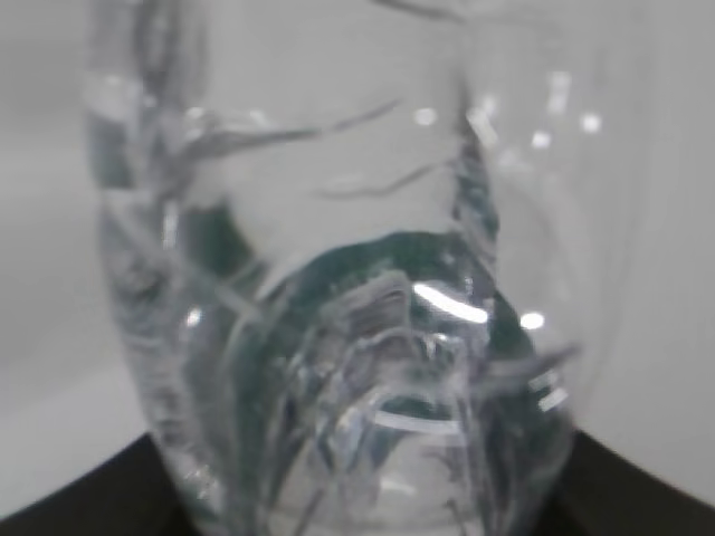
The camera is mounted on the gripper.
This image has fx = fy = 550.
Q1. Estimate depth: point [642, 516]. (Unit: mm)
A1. 61 mm

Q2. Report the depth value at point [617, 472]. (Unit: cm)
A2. 7.1 cm

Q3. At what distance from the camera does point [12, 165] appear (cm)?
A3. 22.4 cm

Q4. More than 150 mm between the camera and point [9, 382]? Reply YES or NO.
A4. YES

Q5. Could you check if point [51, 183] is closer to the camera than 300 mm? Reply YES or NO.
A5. YES

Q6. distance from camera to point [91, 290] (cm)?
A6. 25.7 cm

